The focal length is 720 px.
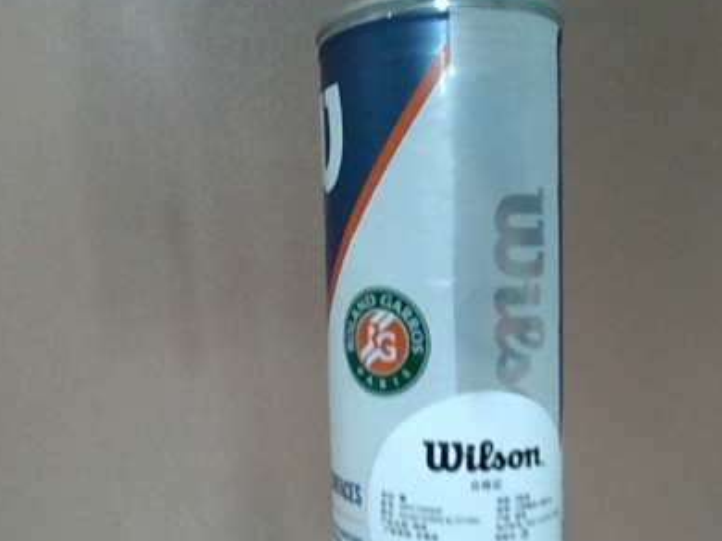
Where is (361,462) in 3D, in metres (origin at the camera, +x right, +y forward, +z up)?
(0.000, 0.205, -0.056)

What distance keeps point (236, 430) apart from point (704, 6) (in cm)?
23.6

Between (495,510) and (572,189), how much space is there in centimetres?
13.2

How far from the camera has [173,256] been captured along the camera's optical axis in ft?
0.852

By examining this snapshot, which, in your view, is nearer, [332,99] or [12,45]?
[332,99]

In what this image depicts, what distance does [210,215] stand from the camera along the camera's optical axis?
261mm

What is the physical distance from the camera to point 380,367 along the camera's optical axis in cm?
20.0

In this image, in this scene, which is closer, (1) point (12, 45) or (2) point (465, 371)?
(2) point (465, 371)

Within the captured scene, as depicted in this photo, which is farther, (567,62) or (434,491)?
(567,62)

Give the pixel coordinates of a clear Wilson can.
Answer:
[439, 354]

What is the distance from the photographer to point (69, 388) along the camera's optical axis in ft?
0.838

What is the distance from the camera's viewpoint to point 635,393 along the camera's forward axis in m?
0.276

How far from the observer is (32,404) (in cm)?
25.4

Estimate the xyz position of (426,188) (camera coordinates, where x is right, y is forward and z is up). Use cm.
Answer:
(1.7, 19.6, 2.2)

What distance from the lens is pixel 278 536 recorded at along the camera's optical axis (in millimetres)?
262

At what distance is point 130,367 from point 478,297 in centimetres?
13.4

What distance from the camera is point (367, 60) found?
203 millimetres

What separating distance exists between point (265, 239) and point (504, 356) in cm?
10.5
